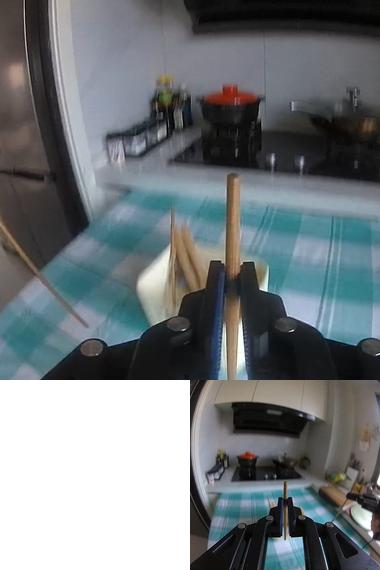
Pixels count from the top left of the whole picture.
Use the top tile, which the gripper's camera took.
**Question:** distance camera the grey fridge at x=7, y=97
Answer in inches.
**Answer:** approx. 37.1in

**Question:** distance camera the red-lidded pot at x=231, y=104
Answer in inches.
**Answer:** approx. 34.8in

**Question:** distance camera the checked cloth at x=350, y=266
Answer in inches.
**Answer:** approx. 19.2in

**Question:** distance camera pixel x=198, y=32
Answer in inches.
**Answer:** approx. 41.4in

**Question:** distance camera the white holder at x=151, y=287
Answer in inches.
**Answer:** approx. 15.4in

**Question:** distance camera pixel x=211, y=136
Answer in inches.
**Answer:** approx. 39.5in

